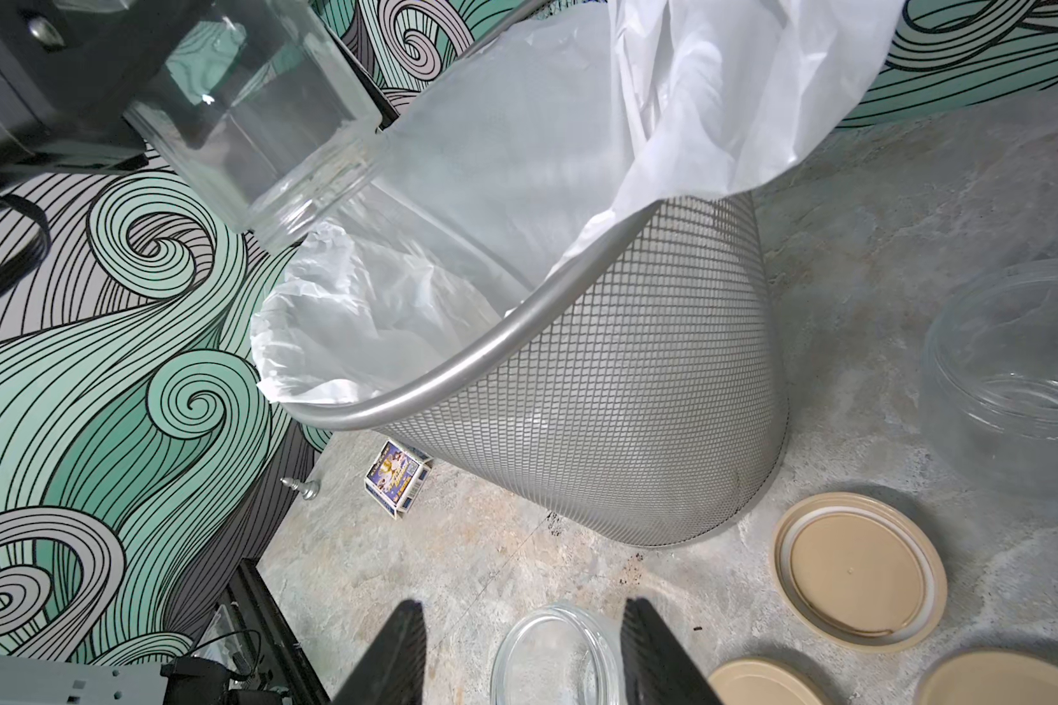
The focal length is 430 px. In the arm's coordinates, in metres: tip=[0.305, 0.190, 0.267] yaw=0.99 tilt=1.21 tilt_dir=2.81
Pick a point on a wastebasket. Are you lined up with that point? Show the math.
Wastebasket: at (614, 402)
Where the gripper would land if lowered straight down: (746, 703)
Error right in the image: about 0.014 m (measured in the arm's xy plane; from this camera angle, the point appears left of the landing spot)
Error up in the image: about 0.080 m
Image right, in the arm's axes = (cos(yaw), sin(yaw)) = (cos(0.99), sin(0.99)) = (0.549, 0.836)
Image up, in the arm's axes = (-sin(yaw), cos(yaw)) = (-0.836, 0.549)
Move = error right * image right + error up * image up = 0.014 * (0.549, 0.836) + 0.080 * (-0.836, 0.549) = (-0.059, 0.056) m
Target = tip + move = (0.305, 0.190) + (-0.059, 0.056) = (0.246, 0.246) m
Length of the move = sqrt((-0.059)^2 + 0.056^2) = 0.081 m
Lined up (within 0.02 m)? 0.081 >= 0.02, so no
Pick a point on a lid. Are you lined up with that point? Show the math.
Lid: at (860, 577)
Where the gripper would land if lowered straight down: (746, 703)
Error right in the image: about 0.083 m
Error up in the image: about 0.056 m
Image right, in the arm's axes = (cos(yaw), sin(yaw)) = (cos(0.99), sin(0.99)) = (0.549, 0.836)
Image up, in the arm's axes = (-sin(yaw), cos(yaw)) = (-0.836, 0.549)
Move = error right * image right + error up * image up = 0.083 * (0.549, 0.836) + 0.056 * (-0.836, 0.549) = (-0.001, 0.100) m
Target = tip + move = (0.305, 0.190) + (-0.001, 0.100) = (0.304, 0.290) m
Length of the move = sqrt((-0.001)^2 + 0.100^2) = 0.100 m
Lined up (within 0.02 m)? 0.100 >= 0.02, so no
